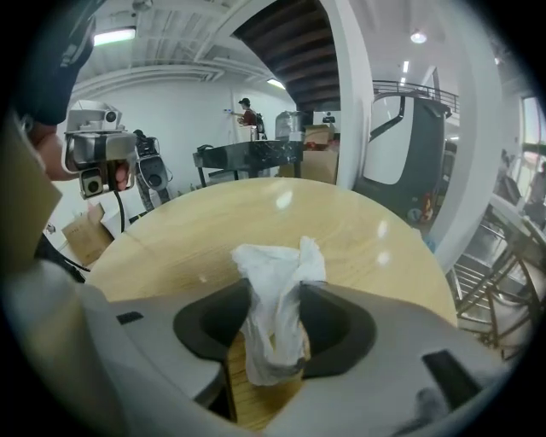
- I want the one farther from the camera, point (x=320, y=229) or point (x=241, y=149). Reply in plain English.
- Between point (x=320, y=229) and point (x=241, y=149), the more distant from the lens is point (x=241, y=149).
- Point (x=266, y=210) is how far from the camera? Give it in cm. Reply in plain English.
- Seen from the camera, point (x=266, y=210) lies at a depth of 24 cm.
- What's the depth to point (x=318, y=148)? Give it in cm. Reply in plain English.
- From the lens, point (x=318, y=148) is about 134 cm away.
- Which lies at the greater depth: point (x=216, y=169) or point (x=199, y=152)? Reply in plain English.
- Of point (x=216, y=169) and point (x=199, y=152), the more remote from the camera is point (x=216, y=169).
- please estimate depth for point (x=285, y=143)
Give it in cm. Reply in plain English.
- In camera coordinates, point (x=285, y=143) has a depth of 72 cm.
